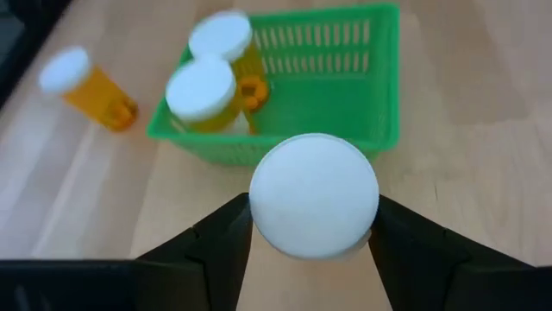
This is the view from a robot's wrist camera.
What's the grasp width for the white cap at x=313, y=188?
0.044 metres.
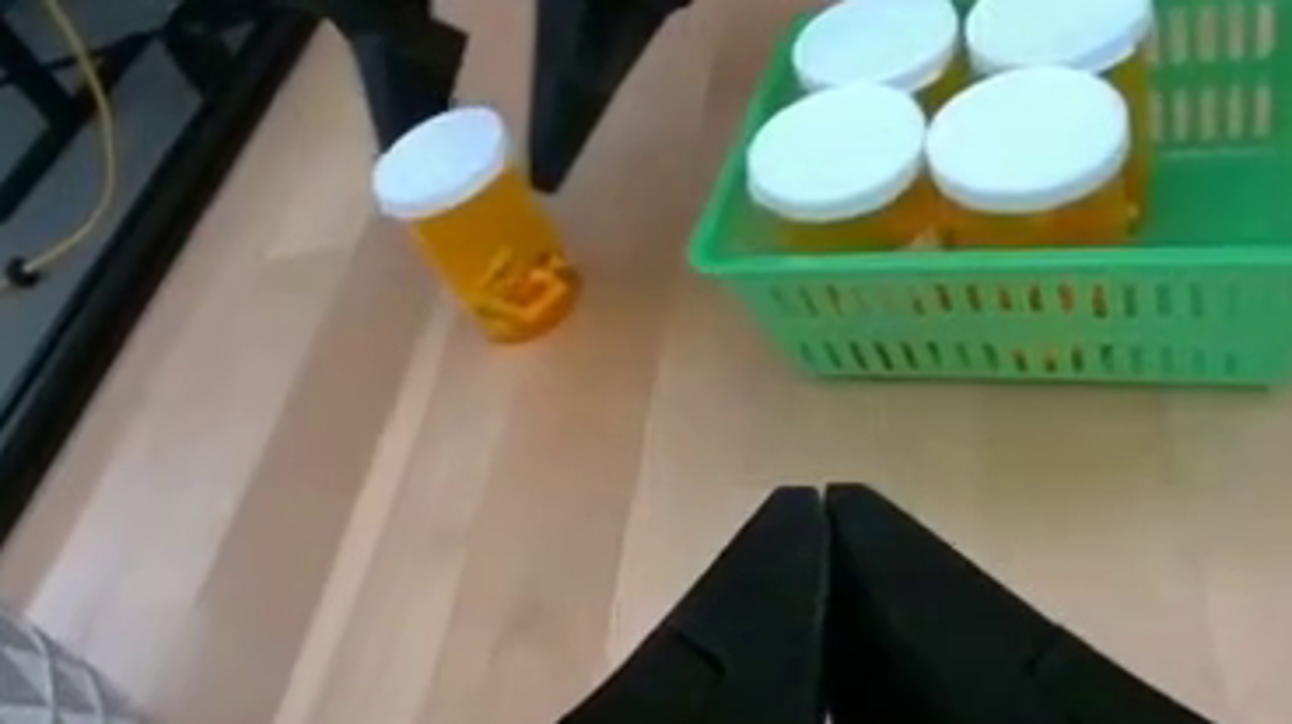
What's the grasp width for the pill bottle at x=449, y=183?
0.038 metres.
